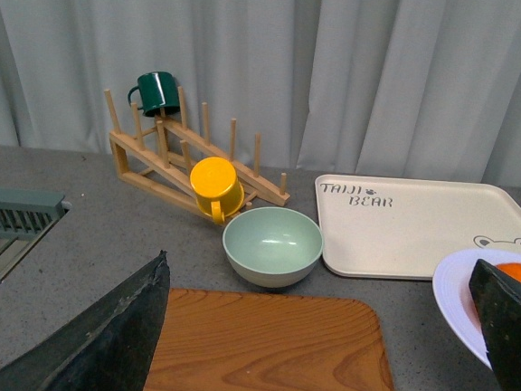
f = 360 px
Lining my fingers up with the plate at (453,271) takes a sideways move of 19.0 centimetres to the right.
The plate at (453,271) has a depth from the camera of 42.2 centimetres.
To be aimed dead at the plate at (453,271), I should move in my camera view down.
